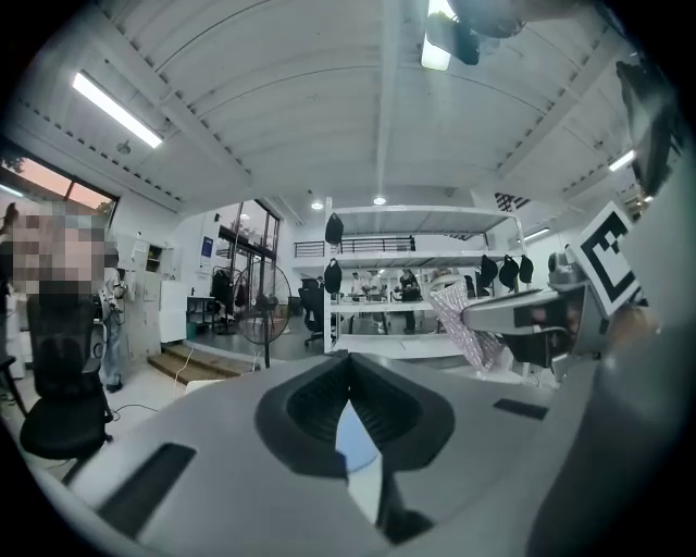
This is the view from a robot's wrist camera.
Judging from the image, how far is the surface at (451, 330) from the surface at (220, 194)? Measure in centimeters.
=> 328 cm
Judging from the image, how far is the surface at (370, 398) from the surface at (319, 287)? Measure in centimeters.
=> 241 cm
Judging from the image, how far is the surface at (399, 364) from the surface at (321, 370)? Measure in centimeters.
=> 5 cm
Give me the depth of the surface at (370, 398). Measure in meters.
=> 0.08 m
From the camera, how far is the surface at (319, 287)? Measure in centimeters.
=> 245 cm
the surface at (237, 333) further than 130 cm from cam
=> yes
